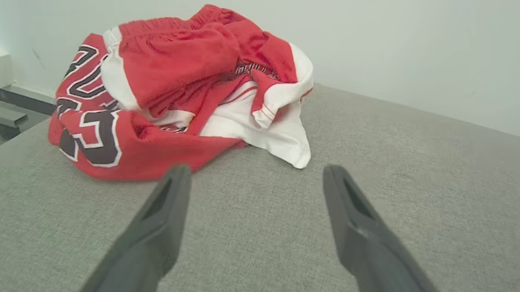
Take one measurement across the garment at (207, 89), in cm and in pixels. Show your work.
Actual span ≈ 22.7 cm
Endpoints: (57, 101), (312, 82)
Span in pixels = √((312 - 57)² + (101 - 82)²) = 256 px
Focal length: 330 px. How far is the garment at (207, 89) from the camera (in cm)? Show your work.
Depth = focal length · actual span / span in pixels = 330 · 22.7 / 256 = 29.3 cm
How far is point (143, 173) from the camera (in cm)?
25.9
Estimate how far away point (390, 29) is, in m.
0.626
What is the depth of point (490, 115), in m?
0.653
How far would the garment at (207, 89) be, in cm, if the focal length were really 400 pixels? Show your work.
Depth = focal length · actual span / span in pixels = 400 · 22.7 / 256 = 35.5 cm
